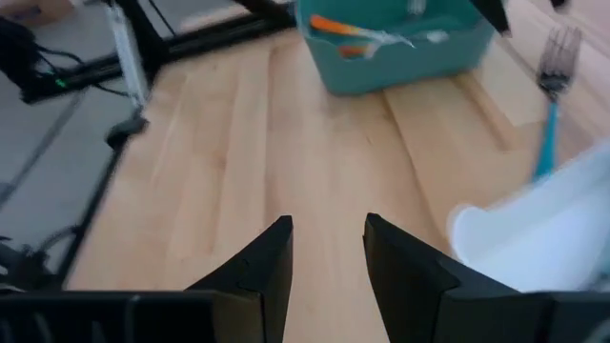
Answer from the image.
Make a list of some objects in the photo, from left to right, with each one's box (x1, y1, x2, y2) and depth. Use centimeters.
teal plastic bin: [296, 0, 494, 94]; 29.7 cm
orange handled utensil: [310, 14, 363, 35]; 38.0 cm
white bowl: [448, 141, 610, 292]; 20.2 cm
fork with blue handle: [532, 28, 581, 182]; 29.7 cm

